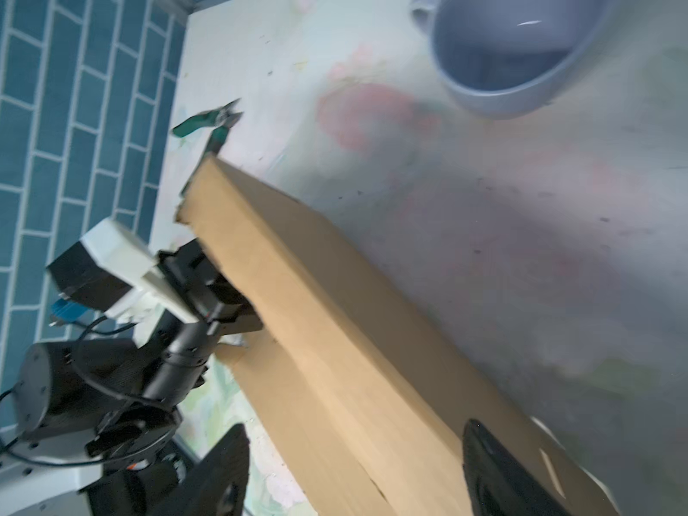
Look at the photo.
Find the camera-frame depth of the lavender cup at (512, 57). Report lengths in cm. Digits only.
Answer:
27.2
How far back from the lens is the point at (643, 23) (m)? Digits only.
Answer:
0.228
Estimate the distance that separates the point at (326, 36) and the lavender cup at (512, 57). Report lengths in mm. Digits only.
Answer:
245
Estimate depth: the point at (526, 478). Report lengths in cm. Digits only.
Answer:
6.7
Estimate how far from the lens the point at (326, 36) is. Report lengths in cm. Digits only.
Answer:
40.2
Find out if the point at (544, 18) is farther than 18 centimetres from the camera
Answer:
Yes.
